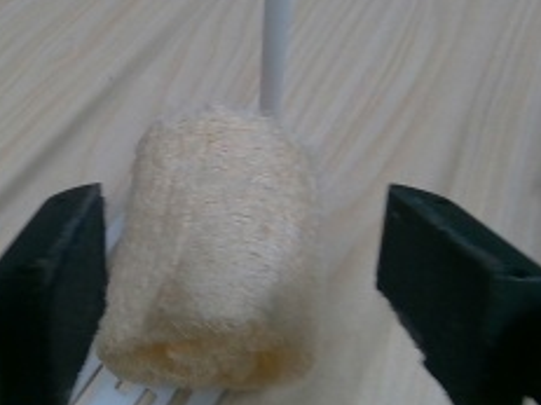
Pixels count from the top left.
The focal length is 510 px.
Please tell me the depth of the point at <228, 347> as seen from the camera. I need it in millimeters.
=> around 133 millimeters
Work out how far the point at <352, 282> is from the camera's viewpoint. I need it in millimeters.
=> around 200 millimeters
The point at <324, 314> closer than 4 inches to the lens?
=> no
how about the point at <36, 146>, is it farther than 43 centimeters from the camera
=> no
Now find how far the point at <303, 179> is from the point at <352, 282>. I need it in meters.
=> around 0.060 meters
